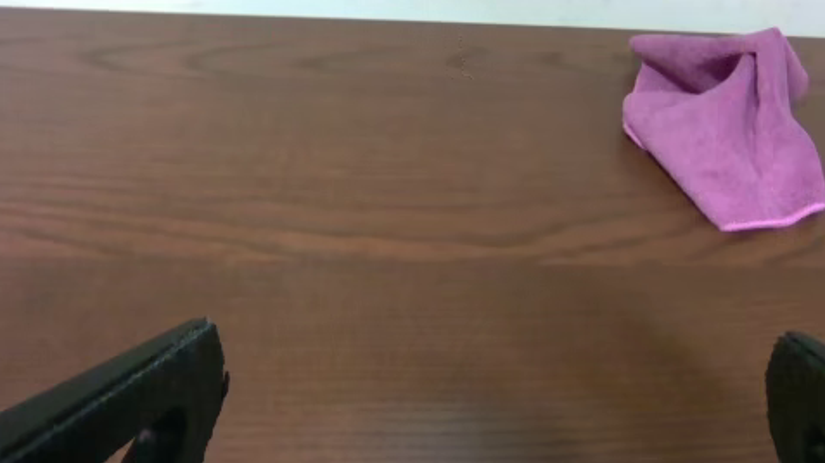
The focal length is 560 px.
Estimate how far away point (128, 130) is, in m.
0.42
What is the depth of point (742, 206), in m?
0.36
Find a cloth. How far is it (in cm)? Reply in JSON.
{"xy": [709, 120], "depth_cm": 39.2}
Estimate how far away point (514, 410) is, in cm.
25.9
